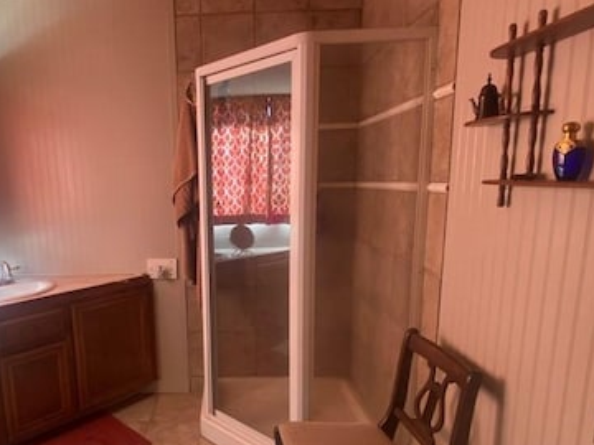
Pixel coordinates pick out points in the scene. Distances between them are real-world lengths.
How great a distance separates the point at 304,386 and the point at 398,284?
639 mm

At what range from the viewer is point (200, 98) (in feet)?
7.37

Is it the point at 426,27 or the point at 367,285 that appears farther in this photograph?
the point at 367,285

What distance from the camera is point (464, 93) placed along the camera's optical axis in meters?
1.61

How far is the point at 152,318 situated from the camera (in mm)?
2680

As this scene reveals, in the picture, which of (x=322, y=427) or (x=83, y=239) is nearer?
(x=322, y=427)

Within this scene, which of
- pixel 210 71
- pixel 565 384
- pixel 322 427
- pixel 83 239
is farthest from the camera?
pixel 83 239

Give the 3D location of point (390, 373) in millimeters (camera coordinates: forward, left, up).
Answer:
(2165, -427, -740)

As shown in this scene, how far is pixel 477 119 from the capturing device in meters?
1.41

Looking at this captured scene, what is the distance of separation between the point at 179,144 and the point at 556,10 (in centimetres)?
174

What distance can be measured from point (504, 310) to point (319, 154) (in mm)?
1037

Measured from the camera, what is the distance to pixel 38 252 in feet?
8.36

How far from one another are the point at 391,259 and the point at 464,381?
33.6 inches

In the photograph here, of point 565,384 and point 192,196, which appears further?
point 192,196

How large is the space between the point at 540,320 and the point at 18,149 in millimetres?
2747

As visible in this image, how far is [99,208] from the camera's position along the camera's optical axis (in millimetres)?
2606

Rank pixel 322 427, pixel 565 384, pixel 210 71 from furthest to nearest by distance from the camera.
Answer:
1. pixel 210 71
2. pixel 322 427
3. pixel 565 384

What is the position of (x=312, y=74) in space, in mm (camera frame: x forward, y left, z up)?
(1805, -38, 569)

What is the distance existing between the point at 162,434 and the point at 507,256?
199cm

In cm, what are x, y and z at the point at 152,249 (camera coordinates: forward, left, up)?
(269, 95, -18)

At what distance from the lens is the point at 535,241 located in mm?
1267

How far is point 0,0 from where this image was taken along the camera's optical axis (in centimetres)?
242

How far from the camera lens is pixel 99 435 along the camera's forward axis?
2.23 meters
